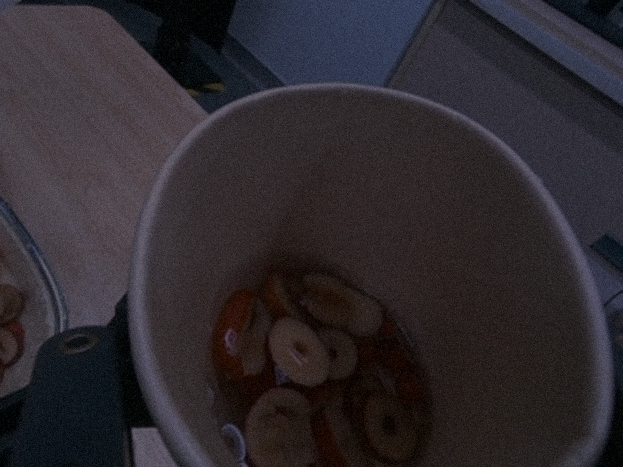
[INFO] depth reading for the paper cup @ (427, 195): 10.1 cm
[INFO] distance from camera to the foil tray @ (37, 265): 17.4 cm
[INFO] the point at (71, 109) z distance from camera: 42.2 cm
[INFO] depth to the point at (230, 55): 185.2 cm
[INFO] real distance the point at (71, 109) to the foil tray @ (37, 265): 31.3 cm
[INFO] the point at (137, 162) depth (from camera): 41.1 cm
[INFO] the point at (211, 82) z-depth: 164.5 cm
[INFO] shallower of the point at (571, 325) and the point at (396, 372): the point at (571, 325)
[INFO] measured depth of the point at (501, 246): 8.7 cm
